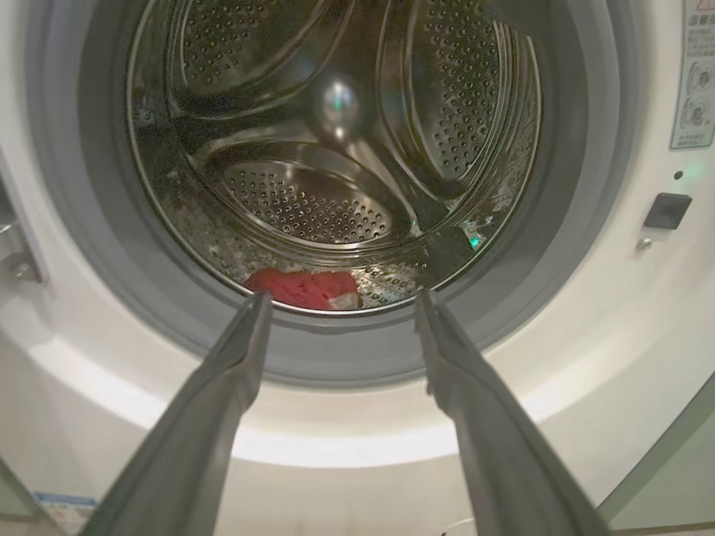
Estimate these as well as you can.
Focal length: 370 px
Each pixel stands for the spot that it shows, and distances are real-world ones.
Question: how far away is pixel 339,104 from pixel 392,174
Answer: About 134 millimeters

Question: Along the camera's viewing axis, how much farther is pixel 392,174 than pixel 606,357?
Answer: About 323 millimeters

Question: Is pixel 694,407 less than 740 millimeters away from where the picture was taken?
Answer: Yes

Question: For the log: distance between pixel 694,407 and pixel 167,230?
Answer: About 482 millimeters

Question: Is the gap between the camera and pixel 710,249 smaller than 500 millimeters?
Answer: Yes

Question: How far do you reckon pixel 710,249 is from pixel 606,357?
Answer: About 99 millimeters

Question: does pixel 526,242 exceed 100 millimeters in distance from the camera
Answer: Yes

